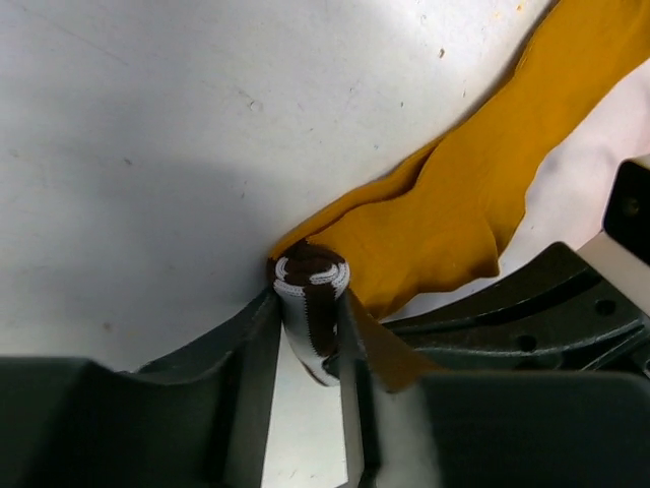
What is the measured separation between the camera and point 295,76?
11.1 centimetres

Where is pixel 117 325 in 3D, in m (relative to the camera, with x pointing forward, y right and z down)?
(0.117, -0.061, 0.024)

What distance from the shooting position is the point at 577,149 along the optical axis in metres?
0.250

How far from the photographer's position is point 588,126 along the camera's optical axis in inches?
9.53

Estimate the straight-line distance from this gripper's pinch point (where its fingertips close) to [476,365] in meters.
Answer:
0.075

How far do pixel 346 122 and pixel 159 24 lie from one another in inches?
2.45

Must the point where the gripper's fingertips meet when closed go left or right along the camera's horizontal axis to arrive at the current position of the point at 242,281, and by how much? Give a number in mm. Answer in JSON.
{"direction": "left", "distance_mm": 22}

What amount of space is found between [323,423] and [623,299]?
6.44 inches

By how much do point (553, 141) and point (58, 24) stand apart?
22.3 cm

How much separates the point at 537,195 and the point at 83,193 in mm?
248

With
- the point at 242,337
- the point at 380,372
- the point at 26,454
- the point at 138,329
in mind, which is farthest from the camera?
the point at 138,329

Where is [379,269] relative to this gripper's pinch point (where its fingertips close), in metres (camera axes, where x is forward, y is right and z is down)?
(0.022, 0.030, -0.008)

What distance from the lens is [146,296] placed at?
11.9 cm

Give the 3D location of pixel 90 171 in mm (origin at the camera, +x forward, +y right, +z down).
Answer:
(92, -55, -18)

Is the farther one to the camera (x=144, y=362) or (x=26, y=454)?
(x=144, y=362)

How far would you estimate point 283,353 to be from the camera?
175 mm

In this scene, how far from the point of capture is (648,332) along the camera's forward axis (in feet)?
0.487

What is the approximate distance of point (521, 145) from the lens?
196 mm

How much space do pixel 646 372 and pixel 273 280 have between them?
0.146m

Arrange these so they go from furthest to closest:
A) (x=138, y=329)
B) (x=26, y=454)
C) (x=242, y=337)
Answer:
(x=138, y=329) > (x=242, y=337) > (x=26, y=454)

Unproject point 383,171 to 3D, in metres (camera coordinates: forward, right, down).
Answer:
(0.152, 0.023, -0.029)

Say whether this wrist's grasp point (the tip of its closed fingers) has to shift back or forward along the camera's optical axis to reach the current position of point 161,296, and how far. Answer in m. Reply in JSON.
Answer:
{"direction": "back", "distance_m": 0.028}

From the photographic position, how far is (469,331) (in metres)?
0.165

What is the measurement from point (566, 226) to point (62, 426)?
1.150ft

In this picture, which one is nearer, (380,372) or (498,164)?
(380,372)

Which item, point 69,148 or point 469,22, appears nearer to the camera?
point 69,148

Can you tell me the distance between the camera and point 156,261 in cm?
11.5
